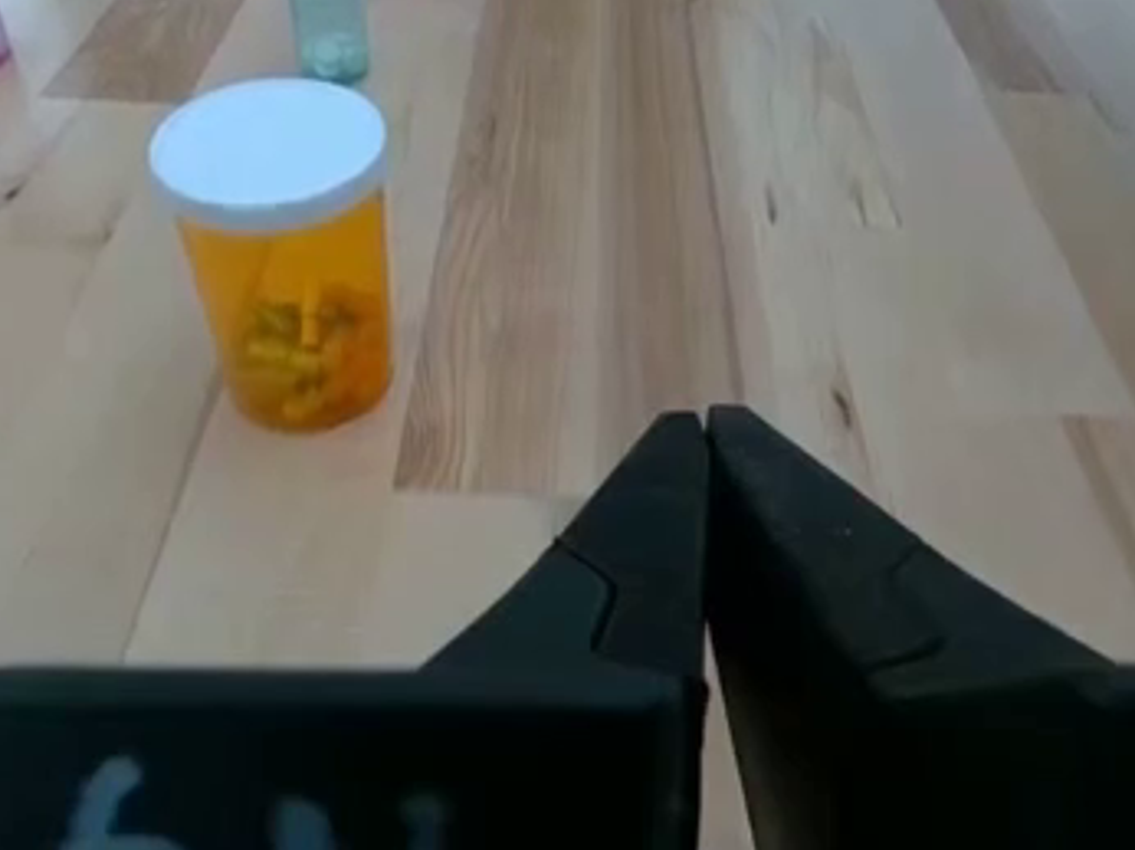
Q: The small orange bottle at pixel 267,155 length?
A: 7.5 cm
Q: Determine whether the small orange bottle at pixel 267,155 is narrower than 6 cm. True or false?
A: true
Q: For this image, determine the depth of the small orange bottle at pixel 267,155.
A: 20.4 cm
